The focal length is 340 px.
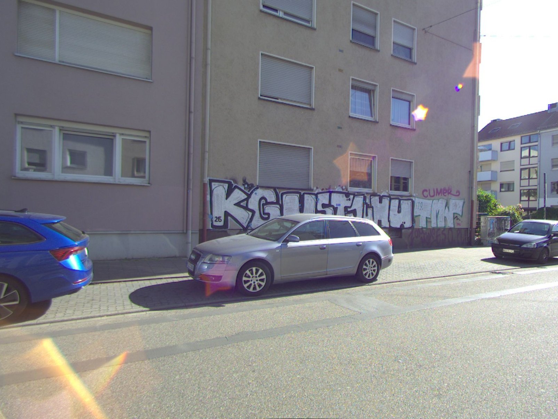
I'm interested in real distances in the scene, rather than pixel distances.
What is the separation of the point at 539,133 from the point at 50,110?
51569 millimetres

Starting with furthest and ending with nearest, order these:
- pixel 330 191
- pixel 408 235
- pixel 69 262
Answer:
pixel 408 235 → pixel 330 191 → pixel 69 262

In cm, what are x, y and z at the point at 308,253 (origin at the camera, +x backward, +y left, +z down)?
(-686, -59, 85)

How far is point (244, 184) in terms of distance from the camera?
11010 millimetres

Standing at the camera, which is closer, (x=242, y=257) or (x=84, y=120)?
(x=242, y=257)

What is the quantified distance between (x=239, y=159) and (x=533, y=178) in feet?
154

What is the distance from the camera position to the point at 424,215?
48.6ft

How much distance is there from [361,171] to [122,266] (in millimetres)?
10093

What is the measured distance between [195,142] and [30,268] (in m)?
6.02

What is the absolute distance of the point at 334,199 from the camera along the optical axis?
12.6 metres

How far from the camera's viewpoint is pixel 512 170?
44.9 metres

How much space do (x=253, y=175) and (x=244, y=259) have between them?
5.22m

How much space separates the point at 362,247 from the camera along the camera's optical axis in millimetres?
7641

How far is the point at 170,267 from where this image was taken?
8.43 metres

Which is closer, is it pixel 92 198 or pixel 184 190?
pixel 92 198

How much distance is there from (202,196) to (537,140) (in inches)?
1903

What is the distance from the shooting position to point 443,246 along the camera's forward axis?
14410 millimetres

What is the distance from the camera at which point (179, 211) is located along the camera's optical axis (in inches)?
398

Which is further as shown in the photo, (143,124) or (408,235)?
(408,235)

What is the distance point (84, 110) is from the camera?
29.9ft

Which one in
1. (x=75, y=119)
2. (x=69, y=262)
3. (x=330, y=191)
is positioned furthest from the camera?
(x=330, y=191)

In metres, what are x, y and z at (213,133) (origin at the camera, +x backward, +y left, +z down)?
(-10.60, 1.96, -2.22)

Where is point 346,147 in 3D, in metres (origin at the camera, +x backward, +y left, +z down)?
(-12.85, -2.57, -2.24)
